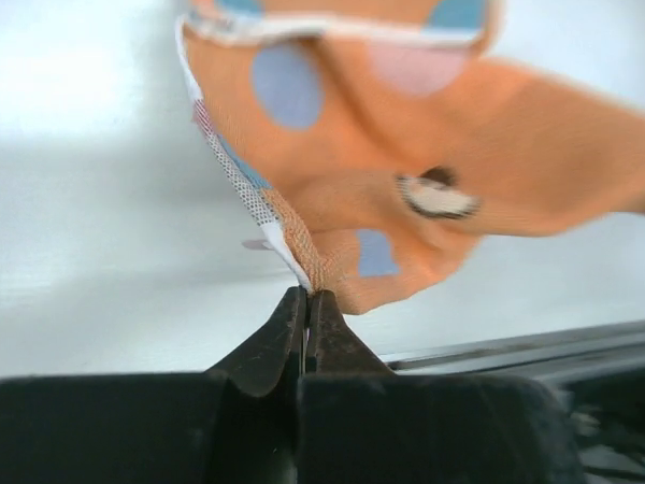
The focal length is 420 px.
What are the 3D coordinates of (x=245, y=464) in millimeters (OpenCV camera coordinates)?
(-9, 27, 50)

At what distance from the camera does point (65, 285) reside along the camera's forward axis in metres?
0.216

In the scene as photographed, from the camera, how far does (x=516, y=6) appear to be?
0.256 m

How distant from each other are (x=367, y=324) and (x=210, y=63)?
0.177 m

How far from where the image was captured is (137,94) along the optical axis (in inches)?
8.14

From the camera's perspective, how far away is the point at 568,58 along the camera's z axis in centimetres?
27.6

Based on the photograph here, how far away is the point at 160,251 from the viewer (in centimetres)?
22.6

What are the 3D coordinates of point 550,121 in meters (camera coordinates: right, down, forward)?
(0.103, -0.054, 0.187)

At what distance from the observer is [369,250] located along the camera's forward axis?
0.539 feet

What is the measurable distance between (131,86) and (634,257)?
1.261 feet

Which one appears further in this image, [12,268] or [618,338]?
[618,338]

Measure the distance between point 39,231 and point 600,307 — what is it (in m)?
0.397

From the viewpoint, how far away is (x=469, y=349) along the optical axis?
1.008 ft

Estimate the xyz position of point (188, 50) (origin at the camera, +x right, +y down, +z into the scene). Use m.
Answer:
(-0.063, -0.091, 0.201)

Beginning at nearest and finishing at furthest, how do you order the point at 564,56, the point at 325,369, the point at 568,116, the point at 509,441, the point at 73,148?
the point at 509,441, the point at 325,369, the point at 568,116, the point at 73,148, the point at 564,56

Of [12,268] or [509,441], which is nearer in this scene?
[509,441]

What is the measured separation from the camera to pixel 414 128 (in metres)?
0.219

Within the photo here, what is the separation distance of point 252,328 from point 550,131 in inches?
7.41

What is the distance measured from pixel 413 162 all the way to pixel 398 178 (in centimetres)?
4.2

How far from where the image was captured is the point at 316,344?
0.303 ft

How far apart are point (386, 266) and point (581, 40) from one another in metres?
0.231

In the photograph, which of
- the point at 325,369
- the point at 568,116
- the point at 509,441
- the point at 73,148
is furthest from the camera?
the point at 73,148

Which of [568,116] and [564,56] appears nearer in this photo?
[568,116]
